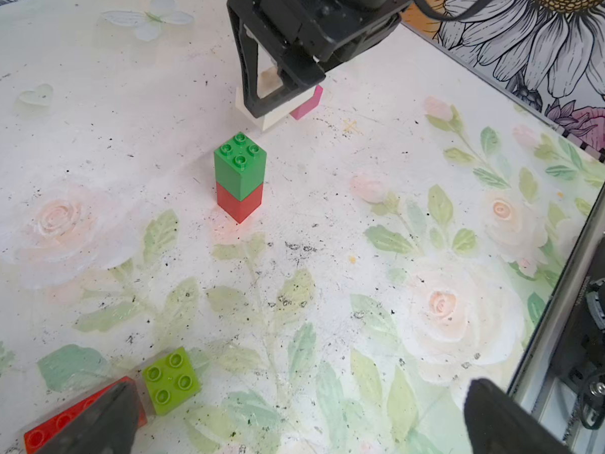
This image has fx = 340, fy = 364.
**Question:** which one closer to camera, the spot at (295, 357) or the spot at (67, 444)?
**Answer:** spot at (67, 444)

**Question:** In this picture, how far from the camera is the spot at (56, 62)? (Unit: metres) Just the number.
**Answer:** 0.396

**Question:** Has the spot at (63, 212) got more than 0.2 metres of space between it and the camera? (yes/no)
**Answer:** Yes.

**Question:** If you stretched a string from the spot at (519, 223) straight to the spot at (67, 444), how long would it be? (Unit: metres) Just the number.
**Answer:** 0.436

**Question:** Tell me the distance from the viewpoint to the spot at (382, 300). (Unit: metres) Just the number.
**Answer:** 0.318

